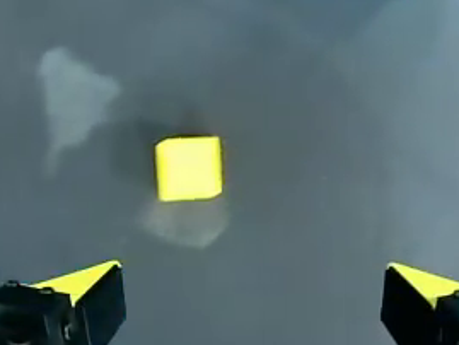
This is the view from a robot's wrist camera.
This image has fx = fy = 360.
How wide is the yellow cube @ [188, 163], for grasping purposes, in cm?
around 3.4 cm
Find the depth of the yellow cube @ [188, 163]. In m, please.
around 0.183 m
